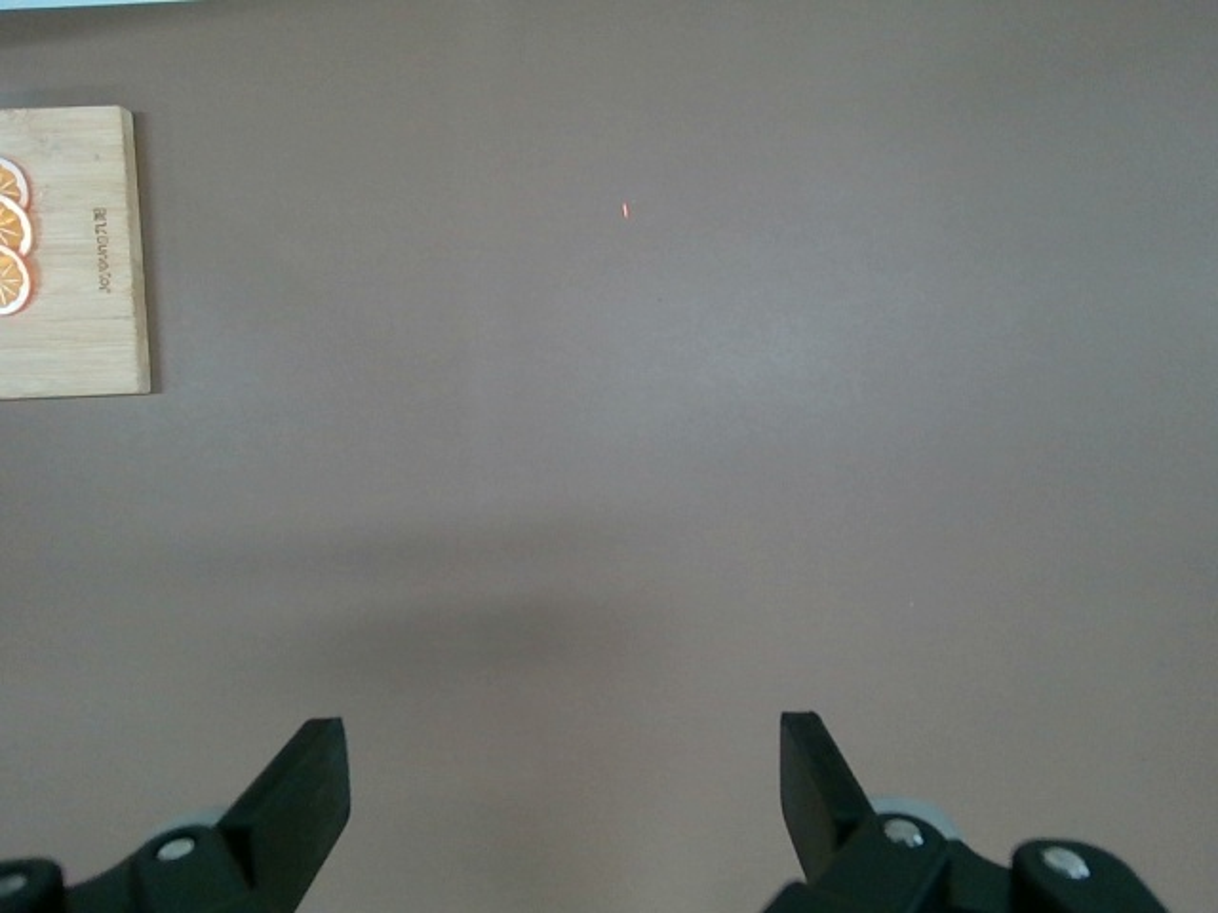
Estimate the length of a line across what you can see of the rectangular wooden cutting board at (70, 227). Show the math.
True size ≈ 23.6 cm
Endpoints: (68, 109), (75, 394)
Apparent size = √((75 - 68)² + (394 - 109)²) = 285 px
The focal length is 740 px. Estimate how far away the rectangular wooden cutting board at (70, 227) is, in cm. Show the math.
Distance from the camera = focal length × true size / apparent size = 740 × 23.6 / 285 = 61.3 cm
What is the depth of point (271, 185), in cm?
61.9
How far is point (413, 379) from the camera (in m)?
0.63
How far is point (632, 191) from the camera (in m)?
0.61
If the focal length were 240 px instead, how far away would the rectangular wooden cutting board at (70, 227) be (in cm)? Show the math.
Distance from the camera = focal length × true size / apparent size = 240 × 23.6 / 285 = 19.9 cm
